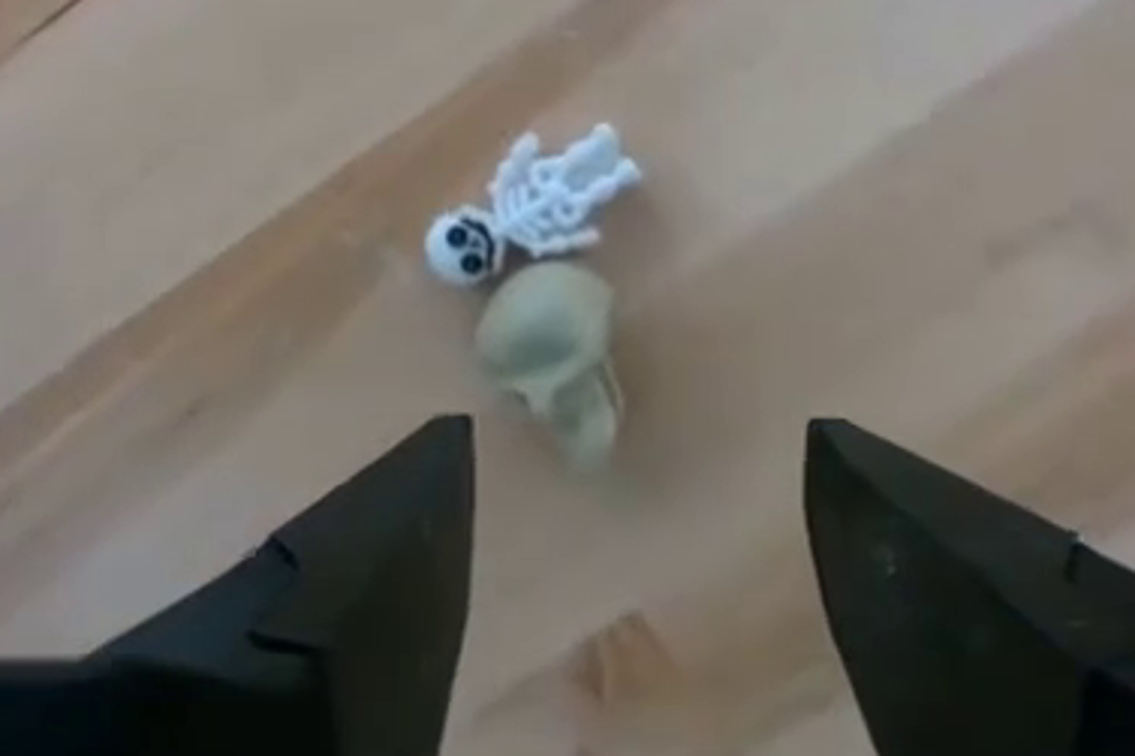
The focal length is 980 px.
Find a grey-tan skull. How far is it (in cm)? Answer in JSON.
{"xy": [549, 311], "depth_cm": 14.9}
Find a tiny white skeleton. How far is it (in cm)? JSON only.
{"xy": [549, 191], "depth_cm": 15.0}
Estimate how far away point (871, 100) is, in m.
0.156
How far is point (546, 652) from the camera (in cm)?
17.1
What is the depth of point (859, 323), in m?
0.161
